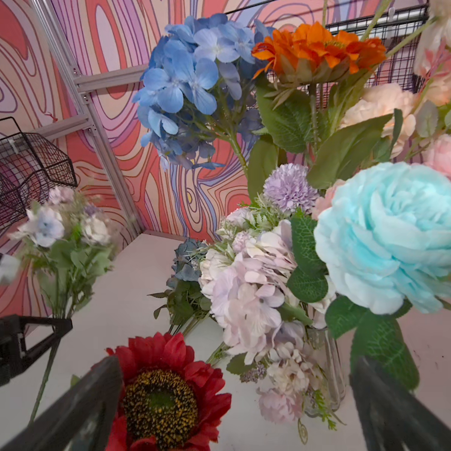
Taking error as where the robot ended minus where it should be, in image x increasing rightward: if it should be at the red sunflower but ended at the pink peony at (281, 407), is the error positive or negative?
(a) positive (b) negative
(a)
Suppose the camera faces due south. Is the lilac pompom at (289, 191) on the east or west side of the red sunflower?
(a) east (b) west
(b)
Suppose the image is rotated 180 degrees. Which of the lilac pompom or the pink peony would end up nearer the bottom edge?
(a) the lilac pompom (b) the pink peony
(a)
